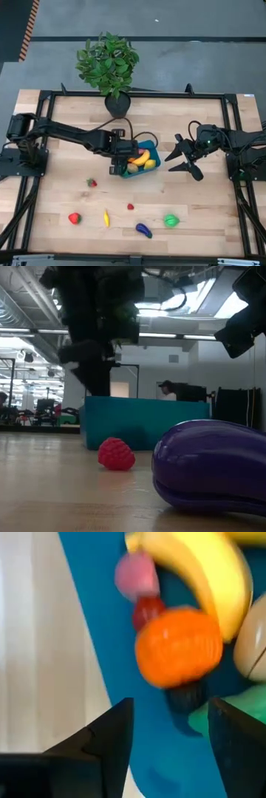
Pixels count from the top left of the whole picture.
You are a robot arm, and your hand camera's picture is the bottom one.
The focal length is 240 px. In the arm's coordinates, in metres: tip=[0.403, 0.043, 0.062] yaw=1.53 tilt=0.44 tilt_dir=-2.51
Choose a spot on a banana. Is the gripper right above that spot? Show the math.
Banana: at (211, 565)
Where the gripper would land: (184, 699)
Offset right in the image ≈ 0.016 m
Offset up in the image ≈ 0.074 m
Image right, in the arm's axes = (cos(yaw), sin(yaw)) = (cos(1.53), sin(1.53)) = (0.041, 0.999)
Image up, in the arm's axes = (-sin(yaw), cos(yaw)) = (-0.999, 0.041)
Move = offset right × image right + offset up × image up = 0.016 × (0.041, 0.999) + 0.074 × (-0.999, 0.041) = (-0.073, 0.019) m
Target = tip + move = (0.403, 0.043) + (-0.073, 0.019) = (0.330, 0.062) m
Length of the move = √((-0.073)² + 0.019²) = 0.075 m
Lined up (within 0.02 m)? 0.075 ≥ 0.02, so no
